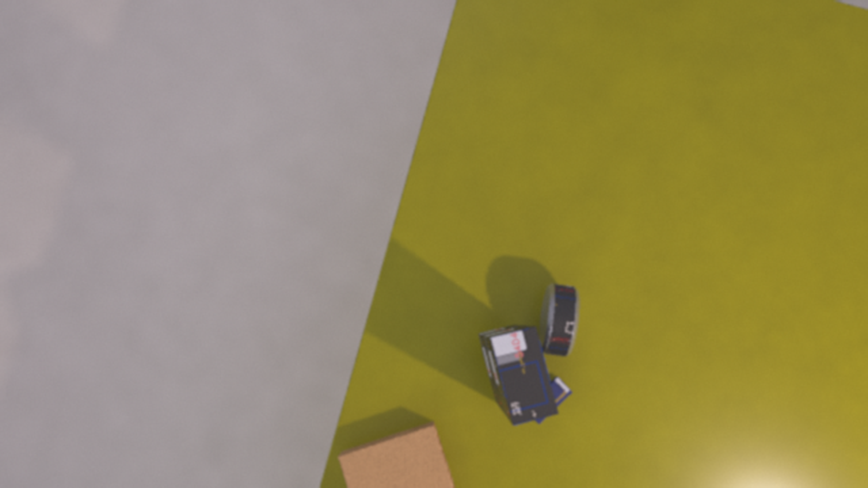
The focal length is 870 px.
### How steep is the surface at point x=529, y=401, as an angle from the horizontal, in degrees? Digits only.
0

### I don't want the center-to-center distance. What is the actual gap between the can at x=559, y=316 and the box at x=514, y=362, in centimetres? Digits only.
1.9

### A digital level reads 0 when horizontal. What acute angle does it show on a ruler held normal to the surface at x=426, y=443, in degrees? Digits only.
90

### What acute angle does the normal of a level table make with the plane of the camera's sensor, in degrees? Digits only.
85

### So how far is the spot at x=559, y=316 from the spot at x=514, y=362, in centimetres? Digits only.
17.5

